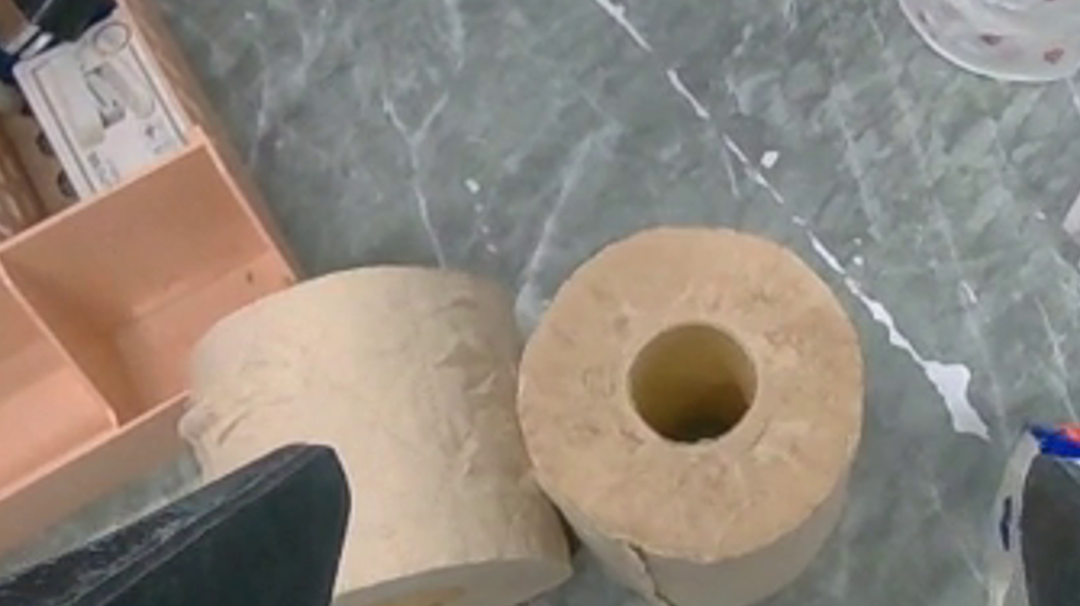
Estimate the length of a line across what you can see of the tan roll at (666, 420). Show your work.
Actual size: about 10.6 cm
Endpoints: (523, 420), (859, 420)
Size in pixels = 859 - 523 = 336 px
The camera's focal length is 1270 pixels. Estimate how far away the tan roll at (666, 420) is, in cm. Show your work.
Depth = focal length * actual size / size in pixels = 1270 * 10.6 / 336 = 40.1 cm
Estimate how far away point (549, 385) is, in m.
0.404
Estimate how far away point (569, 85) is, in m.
0.564
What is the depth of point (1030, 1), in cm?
50.7
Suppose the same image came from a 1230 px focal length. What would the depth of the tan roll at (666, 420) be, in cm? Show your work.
Depth = focal length * actual size / size in pixels = 1230 * 10.6 / 336 = 38.8 cm
